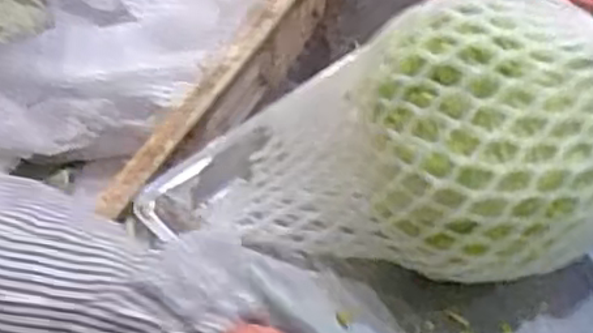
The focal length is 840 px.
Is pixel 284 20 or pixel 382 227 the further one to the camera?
pixel 284 20

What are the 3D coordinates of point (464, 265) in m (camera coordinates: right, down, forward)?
(0.084, 0.050, 0.420)

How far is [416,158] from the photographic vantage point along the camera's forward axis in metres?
0.397

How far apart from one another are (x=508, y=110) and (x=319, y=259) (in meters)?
0.143

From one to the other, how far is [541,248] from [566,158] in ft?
0.162

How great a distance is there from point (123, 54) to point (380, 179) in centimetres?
40.0

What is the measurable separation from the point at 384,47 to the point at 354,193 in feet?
0.250

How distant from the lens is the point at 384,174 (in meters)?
0.412

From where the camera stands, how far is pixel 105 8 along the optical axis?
77.5 cm

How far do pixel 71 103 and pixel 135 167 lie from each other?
243mm

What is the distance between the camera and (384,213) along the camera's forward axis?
1.383ft

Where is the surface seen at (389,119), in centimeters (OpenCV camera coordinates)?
(4.5, -2.3, 40.8)

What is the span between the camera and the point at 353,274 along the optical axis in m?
0.470

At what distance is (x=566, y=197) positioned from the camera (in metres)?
0.384

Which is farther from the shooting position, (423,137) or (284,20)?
(284,20)

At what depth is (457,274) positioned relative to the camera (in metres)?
0.431

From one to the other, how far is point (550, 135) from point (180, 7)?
44.3 centimetres

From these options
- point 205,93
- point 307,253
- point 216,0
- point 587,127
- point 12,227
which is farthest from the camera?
point 216,0

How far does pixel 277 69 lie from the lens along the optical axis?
707mm

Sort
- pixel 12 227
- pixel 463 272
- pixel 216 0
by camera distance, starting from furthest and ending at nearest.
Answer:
pixel 216 0 > pixel 463 272 > pixel 12 227

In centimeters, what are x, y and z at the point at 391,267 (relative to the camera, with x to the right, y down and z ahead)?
(5.3, 5.7, 47.5)

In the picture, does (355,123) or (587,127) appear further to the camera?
(355,123)

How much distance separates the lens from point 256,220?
0.482 metres
